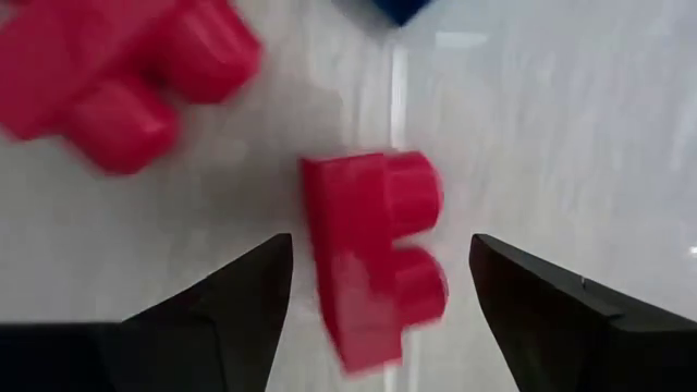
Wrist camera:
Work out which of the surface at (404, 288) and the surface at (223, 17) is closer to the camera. The surface at (223, 17)
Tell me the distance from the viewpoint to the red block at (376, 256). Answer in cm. 10.2 cm
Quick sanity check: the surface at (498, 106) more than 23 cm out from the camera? No
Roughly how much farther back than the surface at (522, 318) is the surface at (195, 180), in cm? 3.7 cm
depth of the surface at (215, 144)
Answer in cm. 11.6 cm
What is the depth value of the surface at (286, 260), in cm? 9.7 cm
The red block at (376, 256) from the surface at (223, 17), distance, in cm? 7.4 cm
